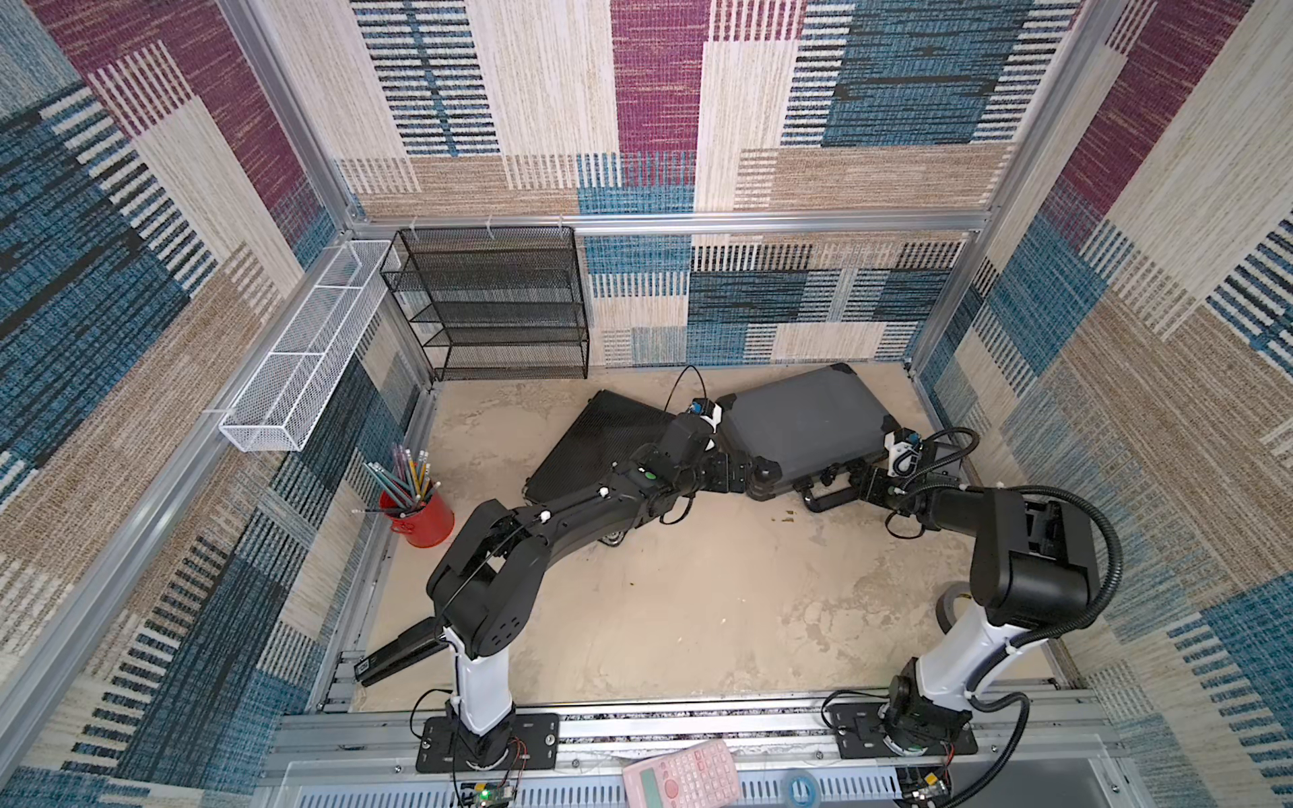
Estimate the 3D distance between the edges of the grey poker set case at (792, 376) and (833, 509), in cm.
28.4
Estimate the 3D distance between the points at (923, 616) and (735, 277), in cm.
73.1
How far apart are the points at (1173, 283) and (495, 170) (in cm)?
99.1
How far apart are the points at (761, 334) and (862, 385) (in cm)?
26.2
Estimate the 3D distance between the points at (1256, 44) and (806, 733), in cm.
99.4
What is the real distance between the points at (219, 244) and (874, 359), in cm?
126.9
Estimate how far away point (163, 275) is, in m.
0.595
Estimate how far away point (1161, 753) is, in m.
0.691
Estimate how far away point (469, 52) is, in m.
0.748
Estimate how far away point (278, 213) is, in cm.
78.6
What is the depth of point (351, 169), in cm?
88.1
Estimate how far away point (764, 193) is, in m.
0.938
